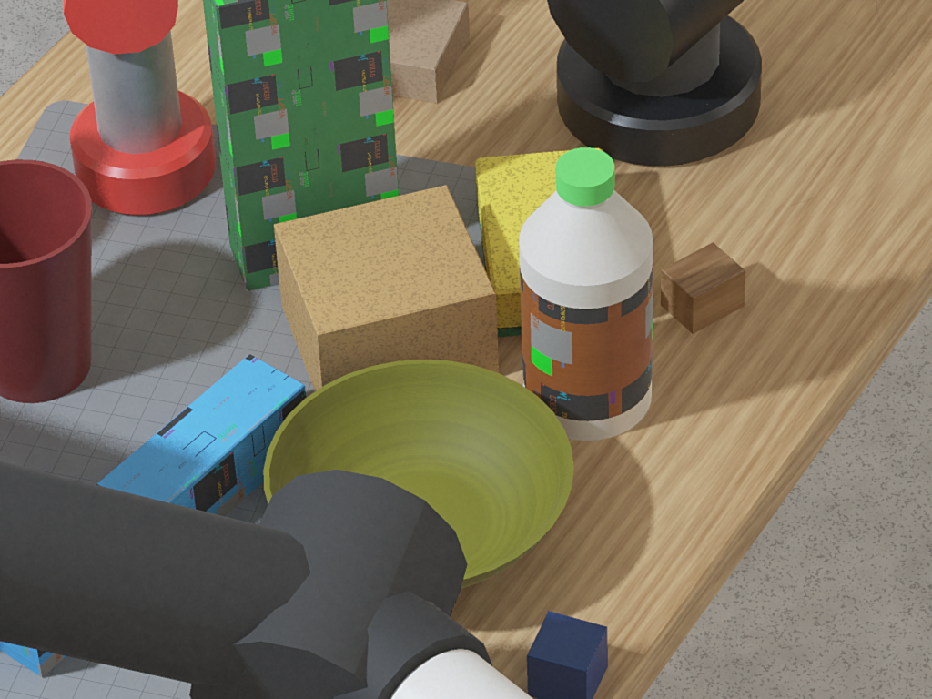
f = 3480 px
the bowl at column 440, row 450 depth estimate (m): 1.8
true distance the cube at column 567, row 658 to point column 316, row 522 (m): 0.2
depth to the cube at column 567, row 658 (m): 1.7
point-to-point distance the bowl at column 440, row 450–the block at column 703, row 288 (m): 0.2
